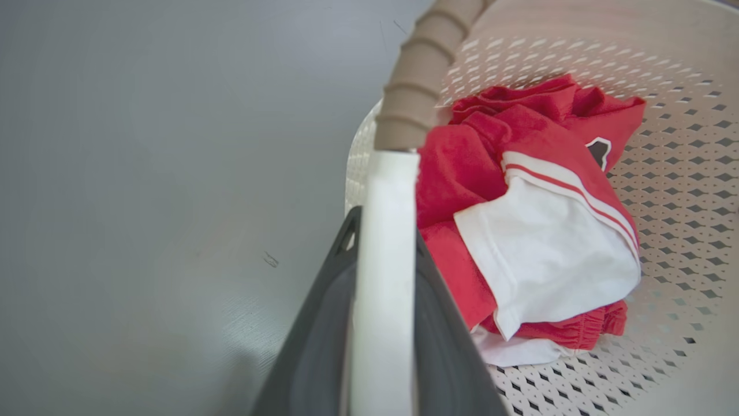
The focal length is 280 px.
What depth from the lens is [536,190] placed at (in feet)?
0.510

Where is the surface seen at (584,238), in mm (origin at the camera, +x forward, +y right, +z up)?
(162, 128, -23)

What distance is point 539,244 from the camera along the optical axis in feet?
0.525

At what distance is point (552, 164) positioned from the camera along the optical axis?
160mm

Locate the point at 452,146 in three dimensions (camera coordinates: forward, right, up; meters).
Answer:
(0.157, 0.047, 0.029)

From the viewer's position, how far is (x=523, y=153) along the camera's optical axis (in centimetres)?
15.9

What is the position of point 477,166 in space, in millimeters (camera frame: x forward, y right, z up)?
(160, 62, 18)

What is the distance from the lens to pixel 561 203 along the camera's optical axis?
6.23 inches

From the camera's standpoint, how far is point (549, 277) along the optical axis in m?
0.162

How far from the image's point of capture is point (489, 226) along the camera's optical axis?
0.506ft

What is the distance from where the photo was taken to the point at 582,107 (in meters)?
0.183

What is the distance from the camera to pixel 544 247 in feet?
0.526
